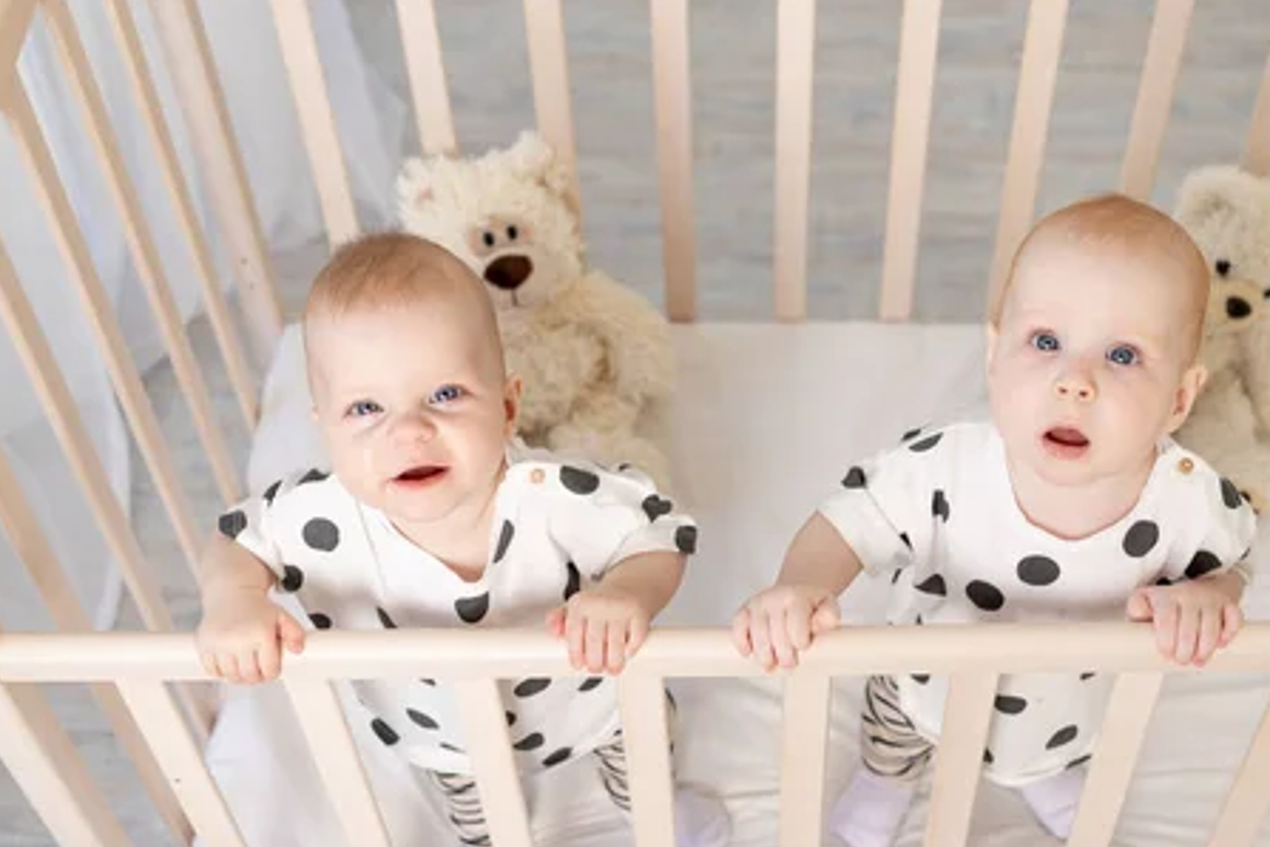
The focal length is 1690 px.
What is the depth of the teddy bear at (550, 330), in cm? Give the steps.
Endpoints: (477, 155), (666, 490)
Physical size ≈ 31.5 cm
Size in pixels = √((666 − 477)² + (490 − 155)²) = 385 px
Depth = focal length × physical size ÷ size in pixels = 1690 × 31.5 ÷ 385 = 138.3 cm
